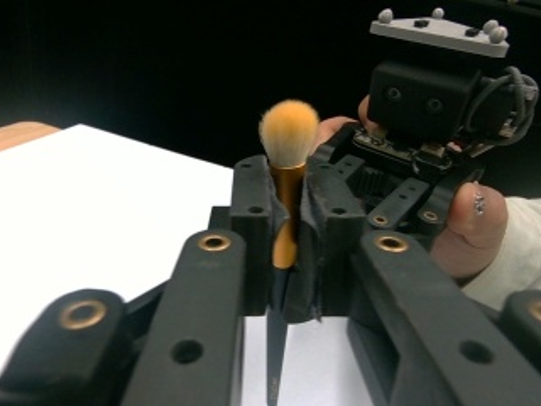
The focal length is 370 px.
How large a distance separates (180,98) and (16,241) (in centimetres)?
80.3

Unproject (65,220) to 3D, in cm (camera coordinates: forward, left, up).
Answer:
(35.7, 20.5, -1.8)

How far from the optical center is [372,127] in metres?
0.195

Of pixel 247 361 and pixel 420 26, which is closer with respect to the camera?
pixel 420 26

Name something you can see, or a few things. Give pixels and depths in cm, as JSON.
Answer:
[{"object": "makeup brush", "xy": [286, 192], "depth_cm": 10.5}]

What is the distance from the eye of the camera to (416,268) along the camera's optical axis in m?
0.069

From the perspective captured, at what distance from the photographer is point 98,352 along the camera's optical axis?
0.159 feet

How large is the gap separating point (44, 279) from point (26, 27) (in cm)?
120.9

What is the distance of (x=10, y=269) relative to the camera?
0.937 ft

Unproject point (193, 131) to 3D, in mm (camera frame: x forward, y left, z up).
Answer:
(1068, 226, 210)

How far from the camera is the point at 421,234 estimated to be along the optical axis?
0.142m

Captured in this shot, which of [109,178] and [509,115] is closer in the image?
[509,115]

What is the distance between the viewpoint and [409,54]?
173 mm

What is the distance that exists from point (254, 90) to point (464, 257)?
84.2 centimetres

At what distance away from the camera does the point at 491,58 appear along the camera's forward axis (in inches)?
6.26

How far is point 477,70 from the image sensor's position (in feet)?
0.531

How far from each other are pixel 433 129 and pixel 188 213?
30.0 cm

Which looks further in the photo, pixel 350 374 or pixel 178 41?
pixel 178 41
